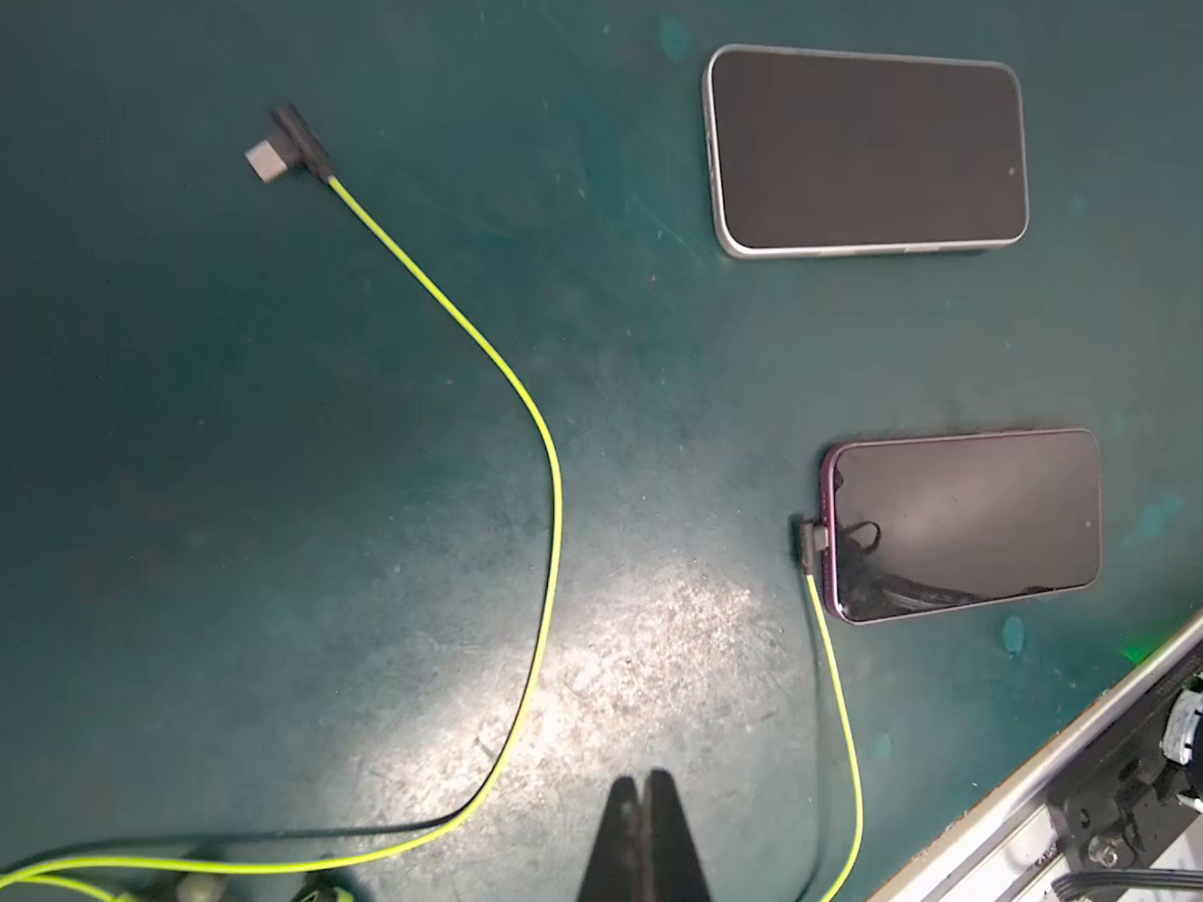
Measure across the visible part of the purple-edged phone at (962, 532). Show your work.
Actual size ≈ 7.2 cm
Edges: (956, 436), (967, 605)
Size in pixels = √((967 - 956)² + (605 - 436)²) = 169 px
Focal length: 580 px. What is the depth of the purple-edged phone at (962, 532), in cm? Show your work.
Depth = focal length × actual size / size in pixels = 580 × 7.2 / 169 = 24.7 cm
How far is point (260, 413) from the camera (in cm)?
17.9
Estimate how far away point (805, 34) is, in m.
0.23
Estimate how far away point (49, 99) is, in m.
0.16
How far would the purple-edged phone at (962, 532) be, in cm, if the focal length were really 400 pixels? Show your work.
Depth = focal length × actual size / size in pixels = 400 × 7.2 / 169 = 17.0 cm
